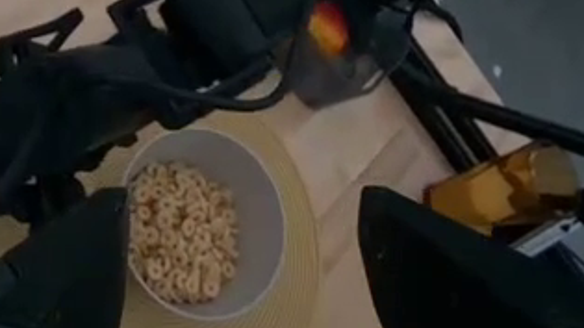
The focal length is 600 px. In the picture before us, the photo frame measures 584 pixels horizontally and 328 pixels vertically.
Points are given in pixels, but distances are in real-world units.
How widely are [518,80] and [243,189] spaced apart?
237.4cm

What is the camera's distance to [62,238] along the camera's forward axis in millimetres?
79

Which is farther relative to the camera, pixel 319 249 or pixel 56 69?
pixel 319 249

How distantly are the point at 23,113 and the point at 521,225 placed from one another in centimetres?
70.3

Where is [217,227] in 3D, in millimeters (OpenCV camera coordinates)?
(-71, 59, 565)

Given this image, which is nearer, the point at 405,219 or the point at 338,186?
the point at 405,219

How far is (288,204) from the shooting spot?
67.5cm

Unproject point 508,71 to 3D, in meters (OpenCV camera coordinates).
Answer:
(0.903, -0.398, 2.679)

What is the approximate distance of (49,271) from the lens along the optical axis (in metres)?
0.07

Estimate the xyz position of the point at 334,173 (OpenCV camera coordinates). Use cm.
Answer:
(4.7, 1.0, 73.4)

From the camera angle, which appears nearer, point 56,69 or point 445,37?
point 56,69

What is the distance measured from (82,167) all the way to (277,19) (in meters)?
0.17

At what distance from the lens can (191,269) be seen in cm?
53.2

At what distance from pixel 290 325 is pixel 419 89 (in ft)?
1.23

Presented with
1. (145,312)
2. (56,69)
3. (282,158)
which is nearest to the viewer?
(56,69)

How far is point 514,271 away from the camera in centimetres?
7.9

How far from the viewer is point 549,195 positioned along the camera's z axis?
732mm

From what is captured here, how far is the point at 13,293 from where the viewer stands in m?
0.06

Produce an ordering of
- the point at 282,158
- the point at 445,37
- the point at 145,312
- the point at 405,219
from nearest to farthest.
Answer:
1. the point at 405,219
2. the point at 145,312
3. the point at 282,158
4. the point at 445,37

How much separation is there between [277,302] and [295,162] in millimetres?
160

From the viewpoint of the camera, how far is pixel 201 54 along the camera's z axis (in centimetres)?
35.1

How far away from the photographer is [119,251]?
95mm

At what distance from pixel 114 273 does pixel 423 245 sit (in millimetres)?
46
